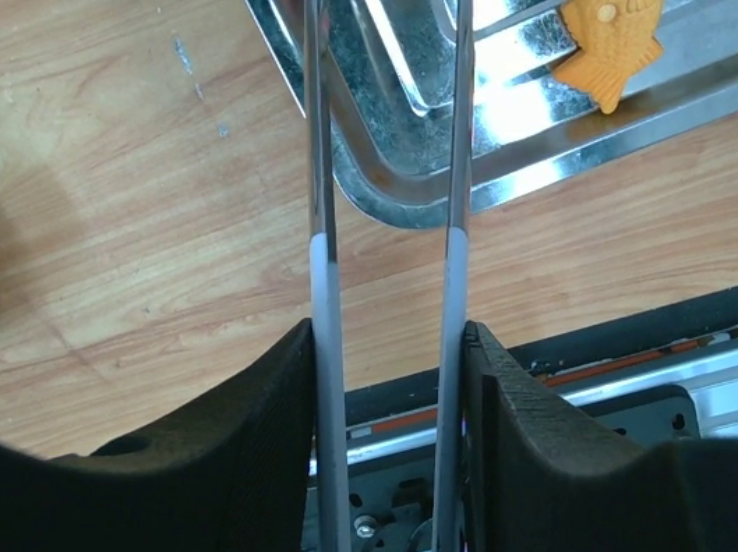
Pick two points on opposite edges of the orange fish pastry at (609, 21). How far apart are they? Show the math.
Physical size ≈ 3.4 cm
Opposite edges: (563, 17), (656, 27)
Size in the image = √((656 - 563)² + (27 - 17)²) = 94 px
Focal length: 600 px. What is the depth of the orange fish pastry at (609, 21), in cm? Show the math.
Distance = focal length × physical size / size in the image = 600 × 3.4 / 94 = 21.7 cm
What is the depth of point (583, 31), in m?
0.23
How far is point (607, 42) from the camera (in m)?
0.23
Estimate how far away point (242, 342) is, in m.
0.30
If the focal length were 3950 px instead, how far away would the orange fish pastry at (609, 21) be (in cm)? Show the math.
Distance = focal length × physical size / size in the image = 3950 × 3.4 / 94 = 142.9 cm
